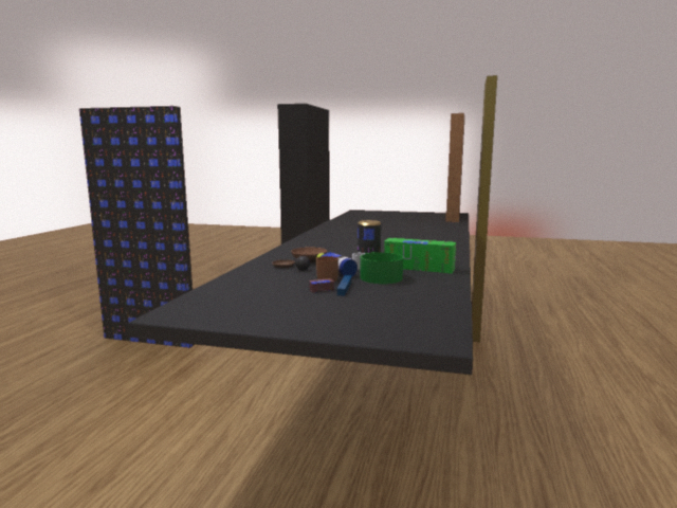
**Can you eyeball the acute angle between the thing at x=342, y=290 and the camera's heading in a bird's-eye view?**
approximately 9 degrees

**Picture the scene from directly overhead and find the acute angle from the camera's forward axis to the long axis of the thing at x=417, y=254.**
approximately 69 degrees

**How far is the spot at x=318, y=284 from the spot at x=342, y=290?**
approximately 0.06 m

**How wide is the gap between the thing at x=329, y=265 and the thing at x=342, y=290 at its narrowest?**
approximately 0.02 m

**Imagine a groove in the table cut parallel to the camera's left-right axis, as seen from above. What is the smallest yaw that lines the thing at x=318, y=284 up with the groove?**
approximately 23 degrees

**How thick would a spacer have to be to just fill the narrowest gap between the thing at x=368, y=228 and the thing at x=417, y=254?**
approximately 0.02 m

